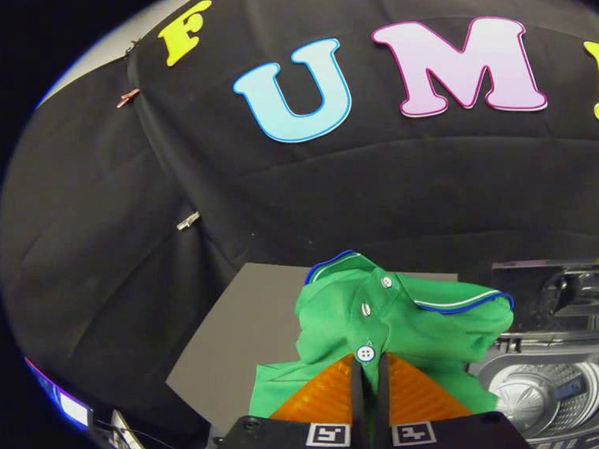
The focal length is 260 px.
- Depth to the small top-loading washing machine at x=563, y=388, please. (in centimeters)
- It's 24 centimeters away.
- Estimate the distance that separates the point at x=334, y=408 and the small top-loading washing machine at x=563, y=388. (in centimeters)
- Roughly 76 centimeters in a straight line.
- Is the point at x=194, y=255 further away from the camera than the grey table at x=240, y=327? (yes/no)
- yes
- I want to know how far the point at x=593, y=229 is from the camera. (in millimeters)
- Depth: 419 millimeters.
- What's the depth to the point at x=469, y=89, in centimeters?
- 43 centimeters from the camera.
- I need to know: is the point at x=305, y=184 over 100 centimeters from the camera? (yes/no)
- no
